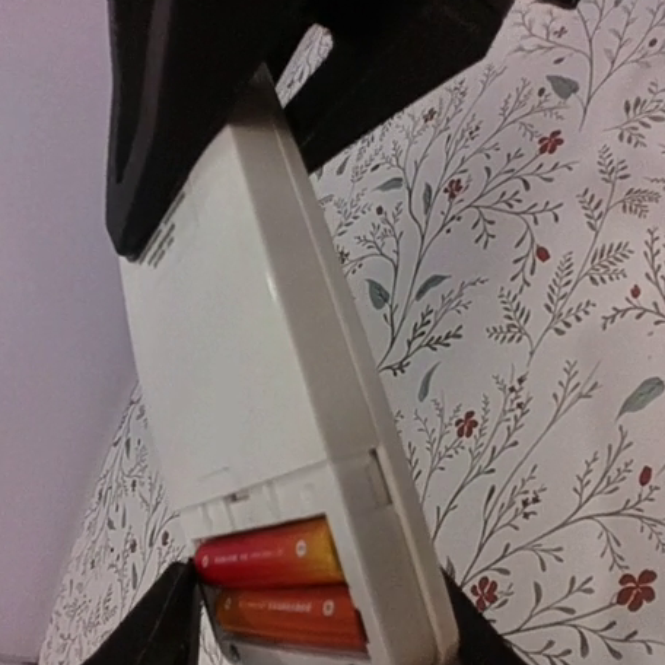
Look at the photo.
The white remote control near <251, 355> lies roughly 0.054 metres from the fingertips.
